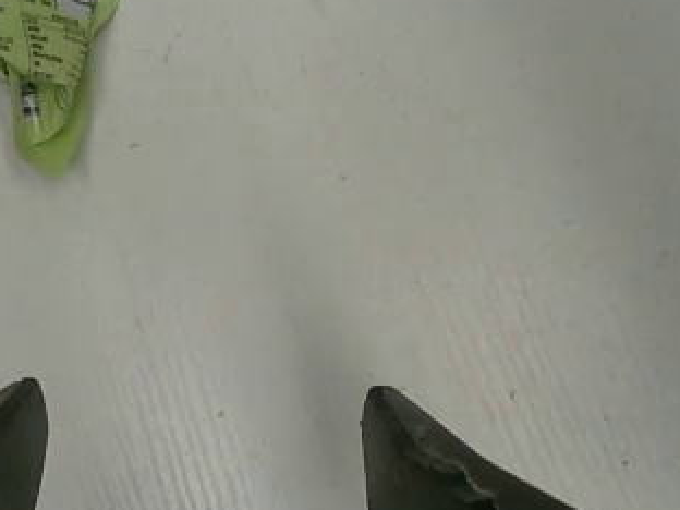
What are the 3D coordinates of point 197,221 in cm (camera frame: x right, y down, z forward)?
(-4.8, -1.1, 28.4)

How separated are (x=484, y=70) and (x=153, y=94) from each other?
0.361ft

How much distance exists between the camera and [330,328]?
276 mm

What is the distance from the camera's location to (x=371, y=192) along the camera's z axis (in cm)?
28.2

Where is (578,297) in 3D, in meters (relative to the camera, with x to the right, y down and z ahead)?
(0.073, 0.014, 0.273)

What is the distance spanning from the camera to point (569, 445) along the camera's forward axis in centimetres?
26.6

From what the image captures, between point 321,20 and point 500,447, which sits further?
point 321,20

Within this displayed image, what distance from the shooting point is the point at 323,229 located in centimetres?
28.1

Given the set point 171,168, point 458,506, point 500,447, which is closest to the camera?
point 458,506

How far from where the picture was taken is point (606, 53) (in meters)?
0.284

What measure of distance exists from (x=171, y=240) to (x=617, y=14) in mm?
160

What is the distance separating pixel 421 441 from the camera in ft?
0.380

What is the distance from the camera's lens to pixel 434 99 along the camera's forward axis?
285 millimetres

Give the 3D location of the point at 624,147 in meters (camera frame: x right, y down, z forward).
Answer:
(0.087, -0.033, 0.279)

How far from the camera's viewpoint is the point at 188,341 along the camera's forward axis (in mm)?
278

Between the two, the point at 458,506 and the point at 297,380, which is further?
the point at 297,380

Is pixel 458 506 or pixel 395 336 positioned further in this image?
pixel 395 336

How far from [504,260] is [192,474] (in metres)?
0.121

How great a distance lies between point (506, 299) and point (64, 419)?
150 millimetres

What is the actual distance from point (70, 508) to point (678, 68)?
240 mm

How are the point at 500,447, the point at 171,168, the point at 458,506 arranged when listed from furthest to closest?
the point at 171,168
the point at 500,447
the point at 458,506

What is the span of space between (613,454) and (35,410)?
0.610 feet

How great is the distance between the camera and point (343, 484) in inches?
10.56
